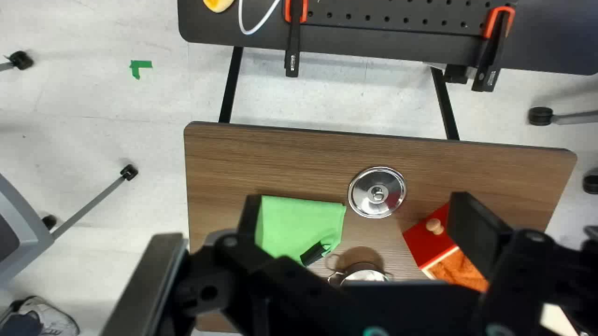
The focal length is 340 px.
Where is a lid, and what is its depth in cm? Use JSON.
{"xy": [376, 192], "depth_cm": 57.4}
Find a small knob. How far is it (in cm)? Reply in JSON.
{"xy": [435, 227], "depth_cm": 56.6}
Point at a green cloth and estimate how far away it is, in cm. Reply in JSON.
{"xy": [297, 222], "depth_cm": 58.5}
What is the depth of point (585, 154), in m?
1.300
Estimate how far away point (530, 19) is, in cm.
46.6
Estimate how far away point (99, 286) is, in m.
1.628
